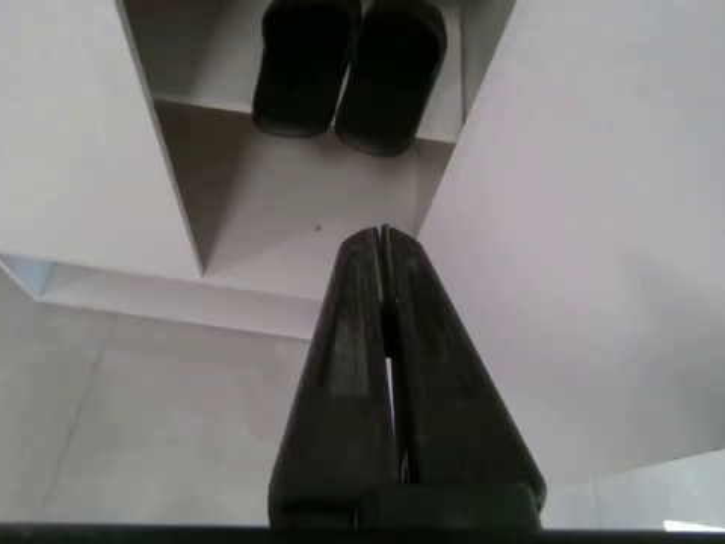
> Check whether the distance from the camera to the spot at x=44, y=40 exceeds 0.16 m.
Yes
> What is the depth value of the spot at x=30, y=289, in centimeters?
75.1 cm
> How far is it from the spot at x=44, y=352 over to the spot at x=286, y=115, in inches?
22.8 in
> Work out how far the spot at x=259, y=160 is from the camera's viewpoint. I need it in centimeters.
76.6 cm
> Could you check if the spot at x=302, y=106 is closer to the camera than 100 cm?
Yes
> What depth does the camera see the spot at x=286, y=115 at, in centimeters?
48.4 cm
